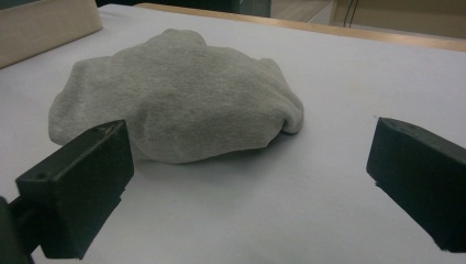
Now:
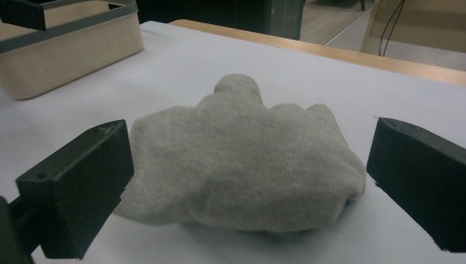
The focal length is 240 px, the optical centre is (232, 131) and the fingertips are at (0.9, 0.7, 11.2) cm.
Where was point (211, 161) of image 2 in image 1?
[146, 86]
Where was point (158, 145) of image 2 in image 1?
[98, 79]
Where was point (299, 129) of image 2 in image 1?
[231, 60]
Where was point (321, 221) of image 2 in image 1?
[254, 140]
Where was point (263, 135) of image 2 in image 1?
[195, 63]
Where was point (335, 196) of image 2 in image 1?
[265, 115]
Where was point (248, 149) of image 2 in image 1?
[181, 75]
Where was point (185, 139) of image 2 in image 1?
[123, 71]
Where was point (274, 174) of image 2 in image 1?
[205, 95]
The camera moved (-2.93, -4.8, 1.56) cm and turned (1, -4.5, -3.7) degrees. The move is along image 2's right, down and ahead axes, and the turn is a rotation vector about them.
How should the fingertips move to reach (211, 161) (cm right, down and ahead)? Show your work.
In image 1: (146, 86)
Lens distortion: small
Without the rotation = (146, 86) rotated by (-1, 4.5, 3.7) degrees = (170, 87)
Parallax in y = 87 − 161 = -74 px
Pixels from centre = 87 − 131 = -44 px
Depth = (focal length × move down − pixels from centre × move ahead) ÷ parallax = (240 × (-4.8) − (-44) × 1.56) ÷ (-74) = (-1152 − (-68.64)) ÷ (-74) = -1083.36 ÷ (-74) = 14.6 cm
Right of the camera = (x − centre x) × depth ÷ focal length = (211 − 232) × 14.6 ÷ 240 = -1.3 cm
Down from the camera = (y − centre y) × depth ÷ focal length = (161 − 131) × 14.6 ÷ 240 = 1.8 cm
From the fingertips = (right, down, depth) − fingertips = (-1.3, 1.8, 14.6) − (0.9, 0.7, 11.2) = (-2.2, 1.1, 3.4) cm
Between the fingers? no
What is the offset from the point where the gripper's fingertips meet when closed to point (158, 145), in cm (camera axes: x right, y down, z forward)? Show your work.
In image 1: (98, 79)
Lens distortion: small
Without the rotation = (98, 79) rotated by (-1, 4.5, 3.7) degrees = (125, 78)
Parallax in y = 78 − 145 = -67 px
Pixels from centre = 78 − 131 = -53 px
Depth = (focal length × move down − pixels from centre × move ahead) ÷ parallax = (240 × (-4.8) − (-53) × 1.56) ÷ (-67) = (-1152 − (-82.68)) ÷ (-67) = -1069.32 ÷ (-67) = 16.0 cm
Right of the camera = (x − centre x) × depth ÷ focal length = (158 − 232) × 16.0 ÷ 240 = -4.9 cm
Down from the camera = (y − centre y) × depth ÷ focal length = (145 − 131) × 16.0 ÷ 240 = 0.9 cm
From the fingertips = (right, down, depth) − fingertips = (-4.9, 0.9, 16.0) − (0.9, 0.7, 11.2) = (-5.8, 0.2, 4.8) cm
Between the fingers? no
